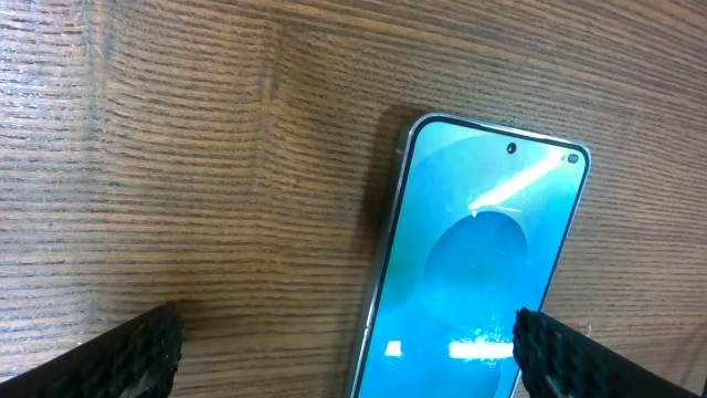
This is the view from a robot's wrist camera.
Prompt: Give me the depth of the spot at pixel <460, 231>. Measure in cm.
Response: 11.2 centimetres

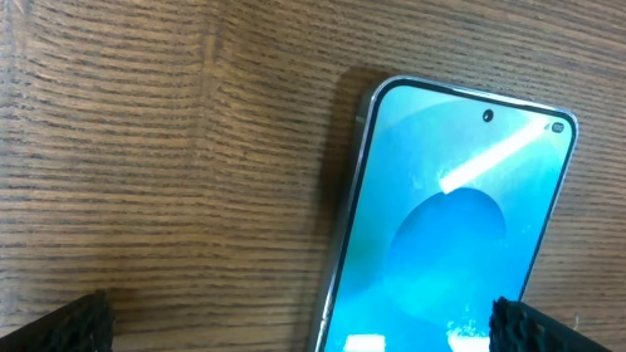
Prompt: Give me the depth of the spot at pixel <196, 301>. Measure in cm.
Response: 10.5 centimetres

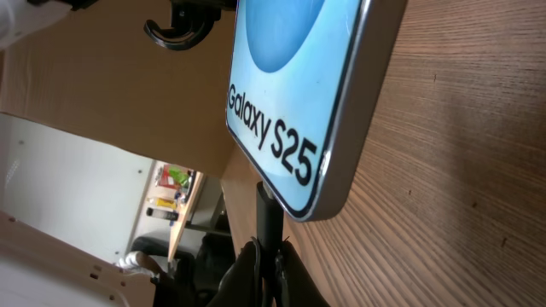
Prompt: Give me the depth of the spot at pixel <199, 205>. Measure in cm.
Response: 206.9 centimetres

